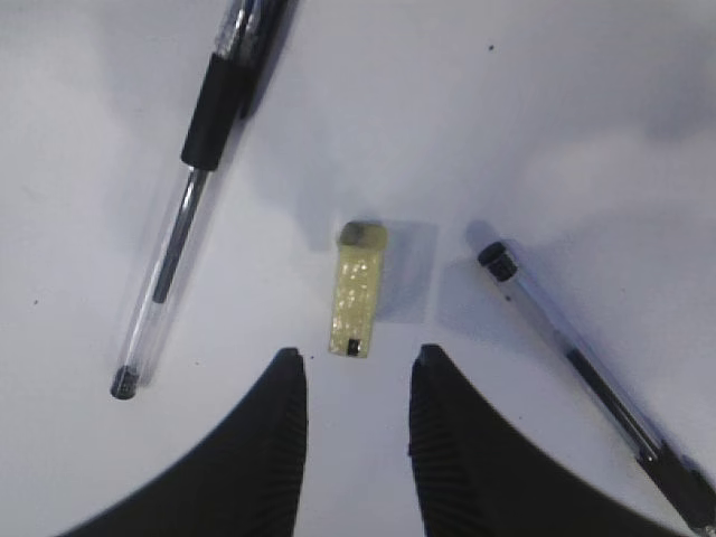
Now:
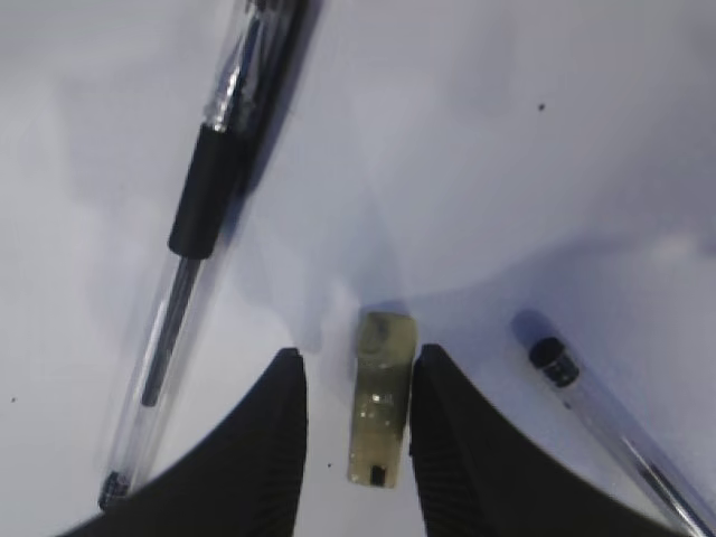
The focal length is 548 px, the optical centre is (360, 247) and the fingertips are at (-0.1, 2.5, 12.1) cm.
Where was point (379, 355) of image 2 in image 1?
[355, 247]
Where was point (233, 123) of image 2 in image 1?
[238, 53]
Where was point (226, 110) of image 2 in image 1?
[233, 41]
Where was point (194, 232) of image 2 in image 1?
[203, 147]
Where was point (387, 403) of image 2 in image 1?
[363, 286]
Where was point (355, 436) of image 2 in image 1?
[335, 313]
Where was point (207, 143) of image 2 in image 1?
[216, 70]
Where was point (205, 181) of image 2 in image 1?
[214, 102]
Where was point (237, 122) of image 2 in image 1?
[242, 52]
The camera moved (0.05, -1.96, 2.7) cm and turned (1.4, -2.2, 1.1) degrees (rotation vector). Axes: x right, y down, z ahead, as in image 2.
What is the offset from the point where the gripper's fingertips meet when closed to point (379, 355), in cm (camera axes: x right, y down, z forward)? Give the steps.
Match in image 1: (355, 247)
Lens distortion: small
Without the rotation = (355, 247) rotated by (-1.4, 2.2, -1.1) degrees = (376, 260)
Disparity in y = 260 - 355 = -95 px
Pixels from centre = 260 - 247 = 13 px
Depth = (focal length × move down - pixels from centre × move ahead) / disparity = (548 × (-1.96) - 13 × 2.7) / (-95) = (-1074.08 - 35.1) / (-95) = -1109.18 / (-95) = 11.7 cm
Right of the camera = (x - centre x) × depth / focal length = (379 - 360) × 11.7 / 548 = 0.4 cm
Down from the camera = (y - centre y) × depth / focal length = (355 - 247) × 11.7 / 548 = 2.3 cm
From the fingertips = (right, down, depth) - fingertips = (0.4, 2.3, 11.7) - (-0.1, 2.5, 12.1) = (0.5, -0.2, -0.4) cm
Would closing now pinch that exact spot? yes
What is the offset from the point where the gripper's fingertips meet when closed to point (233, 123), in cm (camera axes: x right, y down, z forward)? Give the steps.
Match in image 1: (238, 53)
Lens distortion: small
Without the rotation = (238, 53) rotated by (-1.4, 2.2, -1.1) degrees = (257, 72)
Disparity in y = 72 - 123 = -51 px
Pixels from centre = 72 - 247 = -175 px
Depth = (focal length × move down - pixels from centre × move ahead) / disparity = (548 × (-1.96) - (-175) × 2.7) / (-51) = (-1074.08 - (-472.5)) / (-51) = -601.58 / (-51) = 11.8 cm
Right of the camera = (x - centre x) × depth / focal length = (233 - 360) × 11.8 / 548 = -2.7 cm
Down from the camera = (y - centre y) × depth / focal length = (123 - 247) × 11.8 / 548 = -2.7 cm
From the fingertips = (right, down, depth) - fingertips = (-2.7, -2.7, 11.8) - (-0.1, 2.5, 12.1) = (-2.6, -5.2, -0.3) cm
Would closing now pinch that exact spot? no
